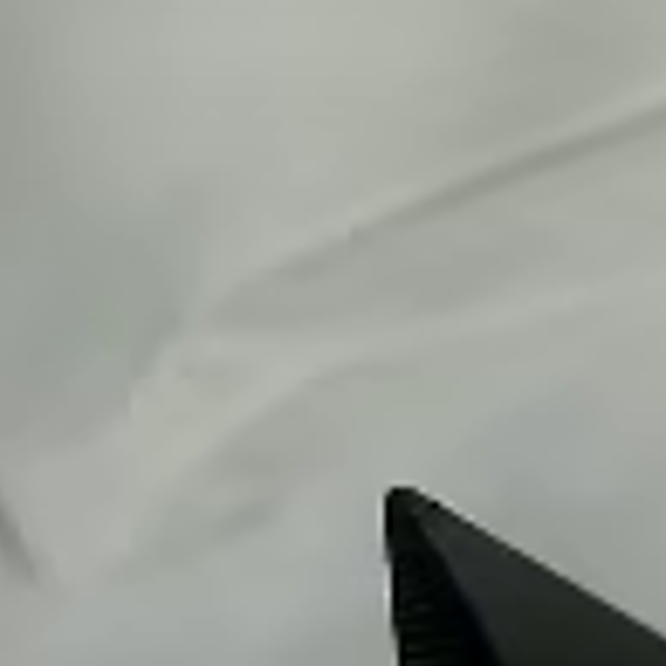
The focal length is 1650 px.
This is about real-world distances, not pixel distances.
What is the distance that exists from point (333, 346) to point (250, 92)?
0.153 ft

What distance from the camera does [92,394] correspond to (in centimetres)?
21.3

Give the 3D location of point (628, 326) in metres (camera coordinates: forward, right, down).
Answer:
(0.254, 0.044, -0.001)

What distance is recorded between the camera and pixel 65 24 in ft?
0.578

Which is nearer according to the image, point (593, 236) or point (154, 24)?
point (154, 24)

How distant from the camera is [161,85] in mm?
187

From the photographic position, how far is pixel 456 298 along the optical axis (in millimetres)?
233

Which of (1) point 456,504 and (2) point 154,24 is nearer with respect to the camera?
(2) point 154,24

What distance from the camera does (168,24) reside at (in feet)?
0.598

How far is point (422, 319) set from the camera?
23.3cm

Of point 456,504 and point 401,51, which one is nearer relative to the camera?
point 401,51

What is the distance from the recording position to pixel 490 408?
9.93 inches

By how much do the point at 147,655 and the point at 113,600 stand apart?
1.6cm

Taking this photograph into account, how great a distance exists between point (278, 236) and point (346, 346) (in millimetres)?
25

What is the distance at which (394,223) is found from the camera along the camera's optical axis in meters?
0.218

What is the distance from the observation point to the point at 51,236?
19.4cm

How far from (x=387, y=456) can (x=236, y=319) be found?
4.3 cm

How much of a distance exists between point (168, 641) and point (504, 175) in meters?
0.089

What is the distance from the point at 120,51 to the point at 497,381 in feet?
0.299

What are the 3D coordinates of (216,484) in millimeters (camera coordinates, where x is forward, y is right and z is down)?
(235, -17, 22)

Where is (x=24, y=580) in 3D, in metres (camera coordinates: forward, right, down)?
(0.229, -0.043, 0.035)
